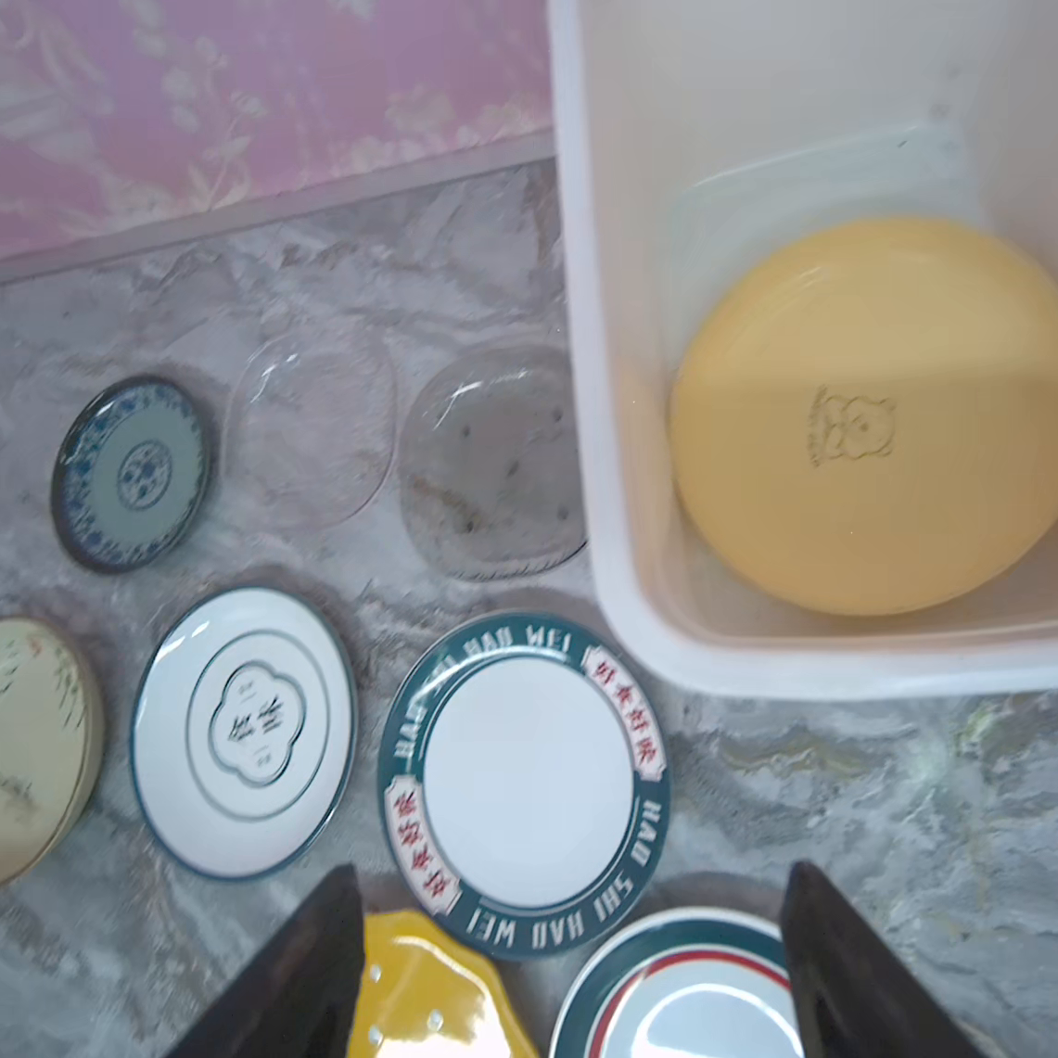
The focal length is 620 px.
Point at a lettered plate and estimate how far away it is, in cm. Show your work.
Position in the image: (522, 758)
Edges: (382, 808), (666, 760)
Size in the image = sqrt((666 - 382)**2 + (808 - 760)**2) = 288 px
Actual size ~ 17.8 cm
Distance = focal length * actual size / size in the image = 620 * 17.8 / 288 = 38.3 cm
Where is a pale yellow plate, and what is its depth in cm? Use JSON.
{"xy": [9, 720], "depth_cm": 48.8}
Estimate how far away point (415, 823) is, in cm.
38.6
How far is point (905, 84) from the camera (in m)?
0.34
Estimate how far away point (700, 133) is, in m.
0.38
